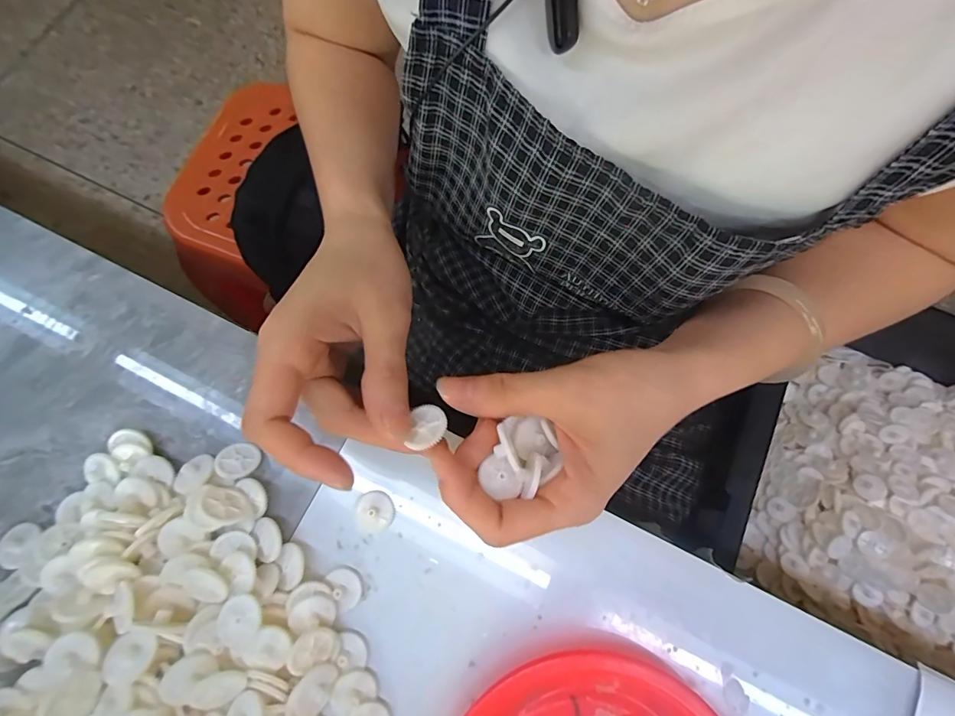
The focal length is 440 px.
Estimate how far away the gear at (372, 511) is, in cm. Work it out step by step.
Edge pixels: (374, 490), (374, 533)
True size ≈ 2.4 cm
Size in the image = 533 - 490 = 43 px
Distance from the camera = focal length × true size / size in the image = 440 × 2.4 / 43 = 24.6 cm
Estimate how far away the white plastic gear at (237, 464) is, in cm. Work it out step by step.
Edge pixels: (214, 460), (261, 460)
True size ≈ 2.6 cm
Size in the image = 261 - 214 = 47 px
Distance from the camera = focal length × true size / size in the image = 440 × 2.6 / 47 = 24.3 cm
